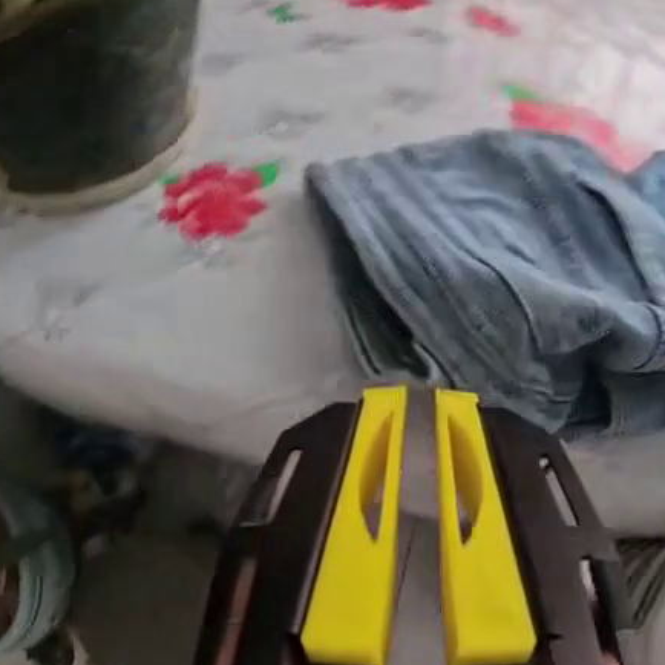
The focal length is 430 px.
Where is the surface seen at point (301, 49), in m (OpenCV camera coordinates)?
(-0.058, -0.373, 0.518)

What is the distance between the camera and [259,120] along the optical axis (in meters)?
0.454

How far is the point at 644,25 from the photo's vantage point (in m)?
0.774

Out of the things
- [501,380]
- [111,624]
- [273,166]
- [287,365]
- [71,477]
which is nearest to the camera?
[501,380]

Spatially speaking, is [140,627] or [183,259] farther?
[140,627]

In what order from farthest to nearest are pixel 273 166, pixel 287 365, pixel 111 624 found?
pixel 111 624 → pixel 273 166 → pixel 287 365

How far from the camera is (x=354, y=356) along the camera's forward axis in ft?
1.089

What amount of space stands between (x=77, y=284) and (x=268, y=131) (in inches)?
9.63

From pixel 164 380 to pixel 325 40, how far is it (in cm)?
49.0

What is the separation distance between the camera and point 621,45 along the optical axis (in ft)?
2.198

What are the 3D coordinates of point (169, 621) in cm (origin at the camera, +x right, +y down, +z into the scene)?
(-35.6, 55.0, 72.1)

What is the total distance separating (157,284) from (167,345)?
56 mm

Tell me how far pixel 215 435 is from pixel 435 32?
0.628 m

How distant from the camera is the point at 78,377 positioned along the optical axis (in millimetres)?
343

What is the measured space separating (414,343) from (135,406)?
0.234 metres

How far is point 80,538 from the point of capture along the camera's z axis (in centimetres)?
94.0

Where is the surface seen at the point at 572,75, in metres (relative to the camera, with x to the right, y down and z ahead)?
(0.358, -0.432, 0.563)

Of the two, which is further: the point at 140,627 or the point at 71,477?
the point at 71,477

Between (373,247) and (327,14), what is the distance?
492 mm

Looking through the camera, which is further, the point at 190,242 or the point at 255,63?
the point at 255,63

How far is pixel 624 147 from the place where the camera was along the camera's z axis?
492mm

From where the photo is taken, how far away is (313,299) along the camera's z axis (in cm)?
35.2

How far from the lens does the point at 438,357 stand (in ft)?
0.951
